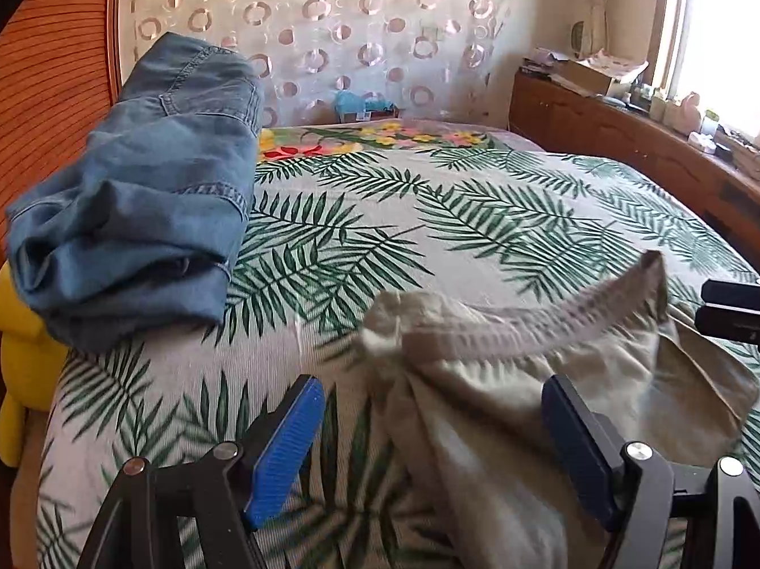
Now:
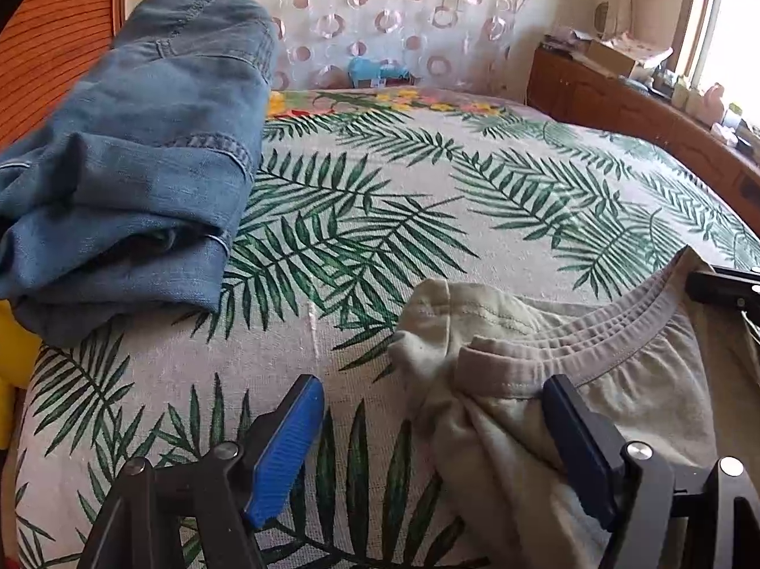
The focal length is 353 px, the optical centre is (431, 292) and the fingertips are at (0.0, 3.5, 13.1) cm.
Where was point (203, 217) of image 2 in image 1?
[210, 248]
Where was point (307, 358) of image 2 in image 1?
[293, 355]
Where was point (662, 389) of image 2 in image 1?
[600, 372]
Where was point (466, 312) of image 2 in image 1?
[412, 312]
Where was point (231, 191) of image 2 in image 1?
[231, 227]
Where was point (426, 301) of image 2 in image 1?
[382, 307]
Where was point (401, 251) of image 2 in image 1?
[369, 272]
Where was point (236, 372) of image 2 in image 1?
[238, 367]
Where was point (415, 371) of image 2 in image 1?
[371, 357]
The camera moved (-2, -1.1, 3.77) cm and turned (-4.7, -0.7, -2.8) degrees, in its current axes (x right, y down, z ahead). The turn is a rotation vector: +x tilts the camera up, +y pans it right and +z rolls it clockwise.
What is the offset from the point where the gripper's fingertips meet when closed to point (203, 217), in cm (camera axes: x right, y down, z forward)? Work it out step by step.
Same point in image 1: (210, 248)
Lens distortion: too large to triangulate
Depth: about 11.8 cm
Right of the camera: about -9.2 cm
Down from the camera: about -3.0 cm
Offset = (right, down, depth) - fingertips = (-9.2, -3.0, 11.8) - (0.0, 3.5, 13.1) = (-9.2, -6.5, -1.3) cm
Between the fingers? no
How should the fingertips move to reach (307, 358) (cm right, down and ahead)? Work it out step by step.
Same point in image 1: (293, 355)
Lens distortion: small
Corrected for the turn = (293, 355) rotated by (4.7, 0.7, 2.8) degrees = (297, 319)
Disparity in y = 319 - 358 = -39 px
Pixels from centre = 319 - 292 = 27 px
Depth = (focal length * move down - pixels from centre * move ahead) / disparity = (353 * (-1.1) - 27 * 3.77) / (-39) = (-388.3 - 101.79) / (-39) = -490.09 / (-39) = 12.6 cm
Right of the camera: about -4.7 cm
Down from the camera: about 2.5 cm
Offset = (right, down, depth) - fingertips = (-4.7, 2.5, 12.6) - (0.0, 3.5, 13.1) = (-4.7, -1.0, -0.5) cm
Between the fingers? maybe
